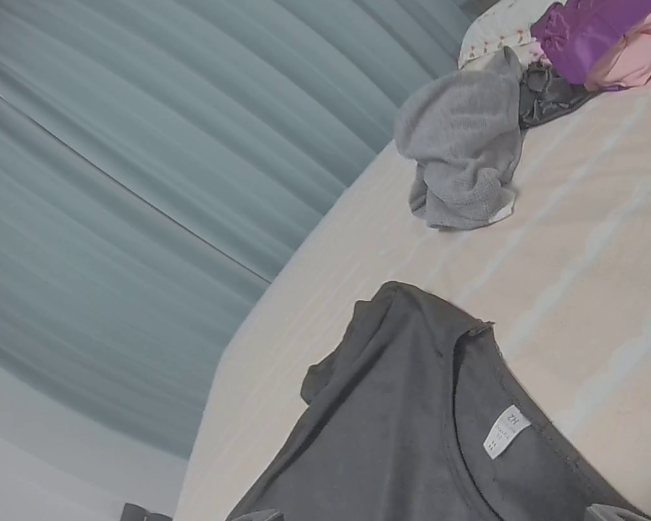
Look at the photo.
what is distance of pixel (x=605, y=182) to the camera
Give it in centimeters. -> 21 cm.
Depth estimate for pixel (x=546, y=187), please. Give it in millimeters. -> 273 mm.
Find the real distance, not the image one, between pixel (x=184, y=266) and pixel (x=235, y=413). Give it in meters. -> 1.11 m.
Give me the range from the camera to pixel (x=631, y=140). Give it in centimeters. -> 21 cm.
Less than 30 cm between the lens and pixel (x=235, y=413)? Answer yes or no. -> No.
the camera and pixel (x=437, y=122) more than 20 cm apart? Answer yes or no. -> Yes.
